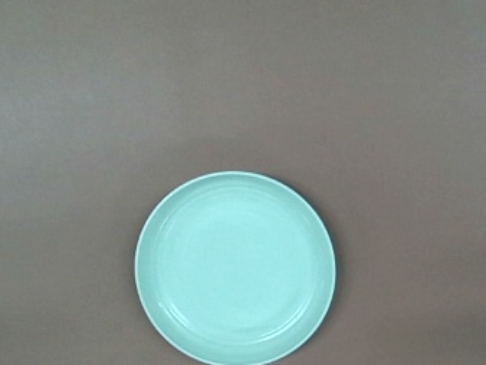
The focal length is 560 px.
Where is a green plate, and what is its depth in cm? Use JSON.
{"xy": [236, 269], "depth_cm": 56.9}
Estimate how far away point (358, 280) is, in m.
0.575
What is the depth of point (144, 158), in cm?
55.8
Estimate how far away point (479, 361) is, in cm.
58.8
